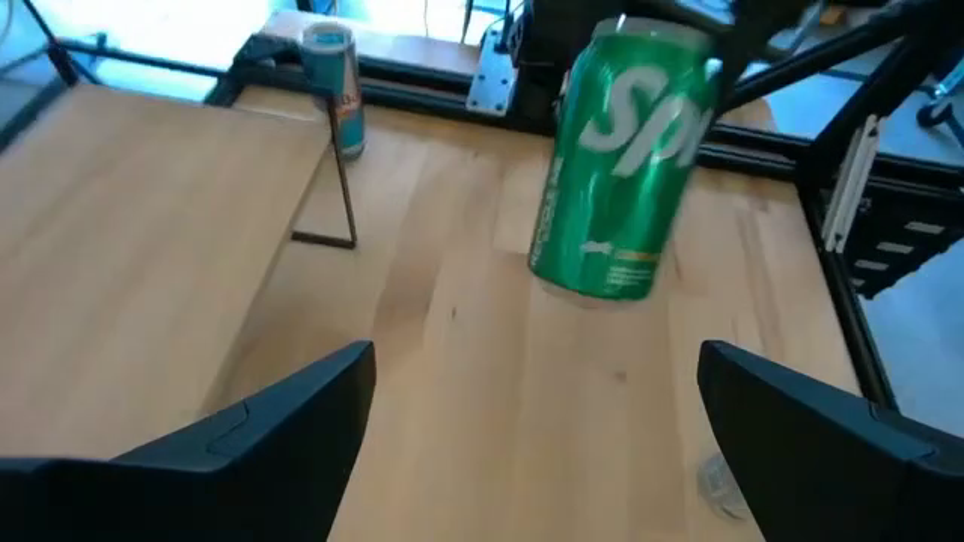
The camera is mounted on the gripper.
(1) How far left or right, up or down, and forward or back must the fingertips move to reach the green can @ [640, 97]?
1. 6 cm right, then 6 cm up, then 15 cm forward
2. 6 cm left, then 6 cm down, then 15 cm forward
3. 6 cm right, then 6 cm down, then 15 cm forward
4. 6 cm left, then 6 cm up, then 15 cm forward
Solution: 1
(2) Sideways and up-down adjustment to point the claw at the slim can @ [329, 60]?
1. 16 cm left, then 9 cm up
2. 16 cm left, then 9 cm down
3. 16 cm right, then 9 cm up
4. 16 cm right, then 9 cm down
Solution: 1
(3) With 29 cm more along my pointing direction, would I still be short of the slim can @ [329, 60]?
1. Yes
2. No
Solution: 1
